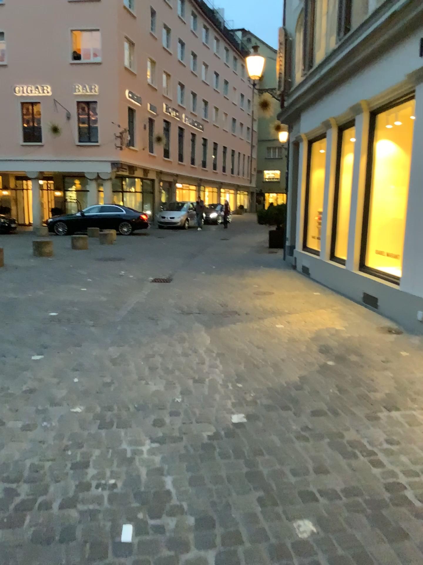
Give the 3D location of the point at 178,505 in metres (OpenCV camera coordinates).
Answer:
(-0.14, 1.01, 2.06)

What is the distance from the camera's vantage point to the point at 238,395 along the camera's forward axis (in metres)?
3.25

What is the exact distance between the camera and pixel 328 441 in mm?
2604

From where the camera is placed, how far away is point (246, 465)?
2371mm

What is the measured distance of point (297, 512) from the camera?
201 centimetres

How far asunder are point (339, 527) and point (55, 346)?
314 centimetres

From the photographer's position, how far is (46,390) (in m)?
3.34

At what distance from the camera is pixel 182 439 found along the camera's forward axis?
104 inches

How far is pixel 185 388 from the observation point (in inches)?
133

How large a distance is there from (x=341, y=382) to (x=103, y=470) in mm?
1906

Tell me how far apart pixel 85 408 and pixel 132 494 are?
1.03 metres

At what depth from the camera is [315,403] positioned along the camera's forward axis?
122 inches

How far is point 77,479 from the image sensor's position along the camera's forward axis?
2.26 meters

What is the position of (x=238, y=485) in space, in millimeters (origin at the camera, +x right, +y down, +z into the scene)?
(130, 990, 2207)

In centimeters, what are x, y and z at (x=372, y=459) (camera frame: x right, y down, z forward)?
(84, 95, 243)
